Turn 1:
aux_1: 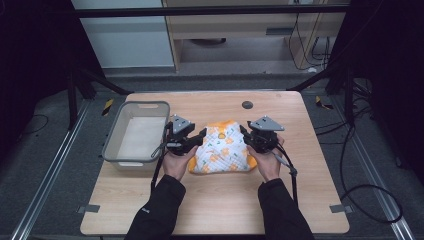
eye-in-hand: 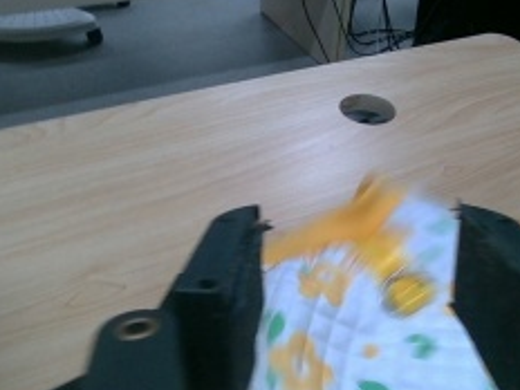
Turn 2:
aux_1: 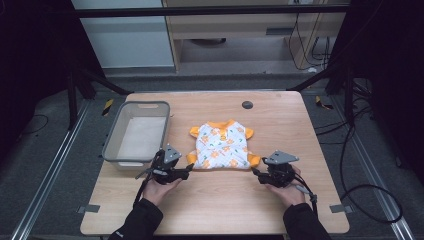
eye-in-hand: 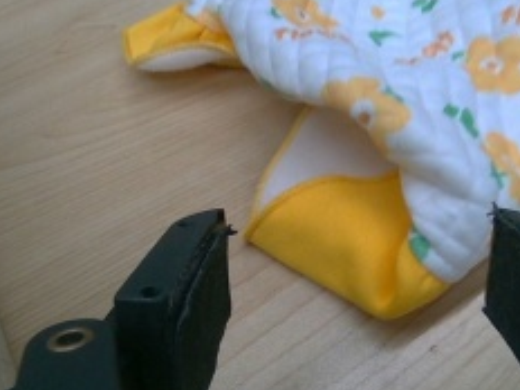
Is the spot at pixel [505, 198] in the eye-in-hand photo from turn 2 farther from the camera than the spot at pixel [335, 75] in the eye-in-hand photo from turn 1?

no

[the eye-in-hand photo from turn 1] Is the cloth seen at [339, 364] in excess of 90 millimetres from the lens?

yes

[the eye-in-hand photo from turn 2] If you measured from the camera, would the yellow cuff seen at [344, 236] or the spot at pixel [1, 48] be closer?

the yellow cuff seen at [344, 236]

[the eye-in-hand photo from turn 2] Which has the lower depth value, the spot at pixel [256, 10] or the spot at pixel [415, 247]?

the spot at pixel [415, 247]

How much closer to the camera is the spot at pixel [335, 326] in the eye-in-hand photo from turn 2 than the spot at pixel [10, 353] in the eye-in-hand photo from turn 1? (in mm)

97 millimetres

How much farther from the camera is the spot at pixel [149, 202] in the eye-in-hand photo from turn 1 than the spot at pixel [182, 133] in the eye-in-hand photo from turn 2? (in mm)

120 millimetres

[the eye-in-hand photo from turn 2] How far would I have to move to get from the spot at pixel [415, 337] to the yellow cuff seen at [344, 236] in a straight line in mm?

39 millimetres

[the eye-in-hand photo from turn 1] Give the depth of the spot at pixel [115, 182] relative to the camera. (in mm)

347 millimetres

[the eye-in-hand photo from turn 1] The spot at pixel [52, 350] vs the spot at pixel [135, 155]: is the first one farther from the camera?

no

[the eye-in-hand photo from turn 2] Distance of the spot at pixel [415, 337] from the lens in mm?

146 millimetres

